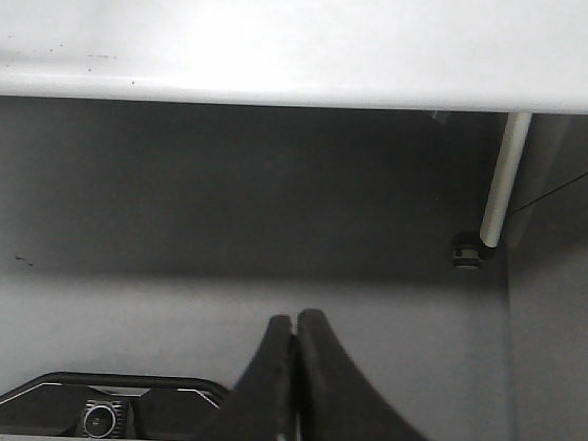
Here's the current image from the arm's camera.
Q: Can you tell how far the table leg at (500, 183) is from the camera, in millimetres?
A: Approx. 944 mm.
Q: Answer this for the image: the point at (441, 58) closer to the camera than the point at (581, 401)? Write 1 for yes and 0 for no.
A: 1
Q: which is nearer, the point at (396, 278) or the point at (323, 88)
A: The point at (323, 88).
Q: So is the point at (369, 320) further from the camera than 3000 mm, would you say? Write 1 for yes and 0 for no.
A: 0
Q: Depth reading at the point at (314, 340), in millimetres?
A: Approx. 99 mm.
